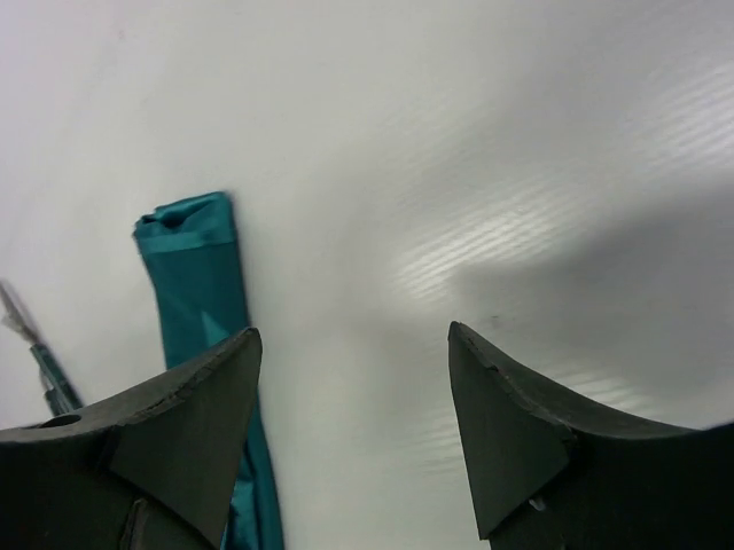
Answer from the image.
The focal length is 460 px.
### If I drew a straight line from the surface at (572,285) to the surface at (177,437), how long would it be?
13.2 cm

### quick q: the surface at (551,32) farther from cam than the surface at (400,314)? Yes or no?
no

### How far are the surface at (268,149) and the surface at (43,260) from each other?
35.6 cm

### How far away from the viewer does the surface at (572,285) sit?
15.7 cm

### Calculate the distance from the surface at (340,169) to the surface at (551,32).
10.1 cm

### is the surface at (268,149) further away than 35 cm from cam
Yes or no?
no

